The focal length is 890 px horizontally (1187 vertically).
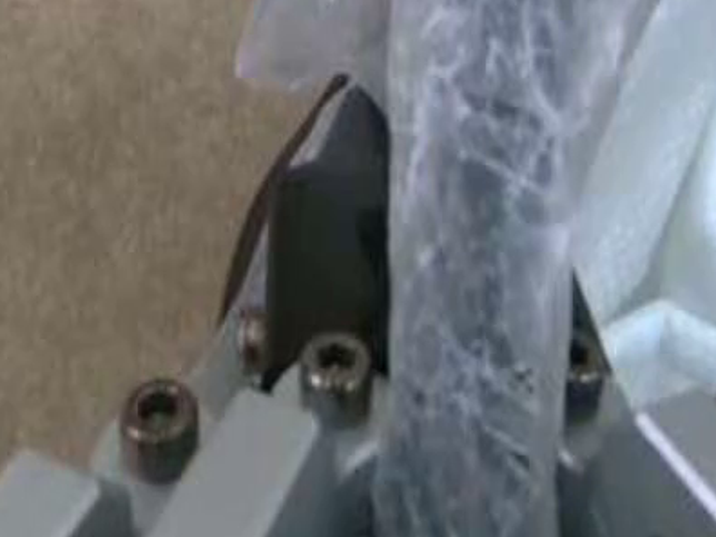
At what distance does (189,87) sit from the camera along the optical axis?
400 mm

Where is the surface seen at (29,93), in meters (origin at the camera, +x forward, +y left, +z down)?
(0.388, 0.148, -0.059)

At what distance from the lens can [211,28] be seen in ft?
1.343

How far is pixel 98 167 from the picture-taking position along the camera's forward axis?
385 mm

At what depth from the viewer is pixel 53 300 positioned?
0.368 m

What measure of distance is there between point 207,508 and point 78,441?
0.962ft

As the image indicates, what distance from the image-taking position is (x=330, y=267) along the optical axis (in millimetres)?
117

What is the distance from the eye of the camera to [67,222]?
377 mm

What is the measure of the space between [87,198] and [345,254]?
0.288m

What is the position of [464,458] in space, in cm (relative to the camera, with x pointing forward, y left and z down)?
(9.7, -1.1, 1.5)

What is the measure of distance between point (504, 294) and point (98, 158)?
12.59 inches

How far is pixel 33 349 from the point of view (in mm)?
362

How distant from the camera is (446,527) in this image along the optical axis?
3.84 inches

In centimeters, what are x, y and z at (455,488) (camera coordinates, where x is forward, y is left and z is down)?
(9.7, -1.0, 1.8)

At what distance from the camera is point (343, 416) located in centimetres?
10.3

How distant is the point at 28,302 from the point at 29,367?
0.021 metres

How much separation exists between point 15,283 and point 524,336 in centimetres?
31.5
